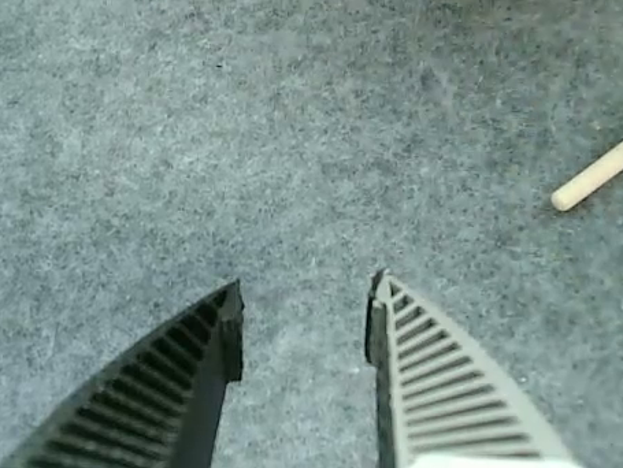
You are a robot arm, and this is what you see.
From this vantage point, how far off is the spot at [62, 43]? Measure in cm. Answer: 19 cm.
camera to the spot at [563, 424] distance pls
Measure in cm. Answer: That's 16 cm.
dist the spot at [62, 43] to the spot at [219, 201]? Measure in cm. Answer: I'd say 7 cm.
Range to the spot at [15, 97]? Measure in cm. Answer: The spot at [15, 97] sits about 19 cm away.
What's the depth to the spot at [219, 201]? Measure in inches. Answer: Approximately 7 in.
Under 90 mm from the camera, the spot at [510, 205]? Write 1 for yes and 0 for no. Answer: 0
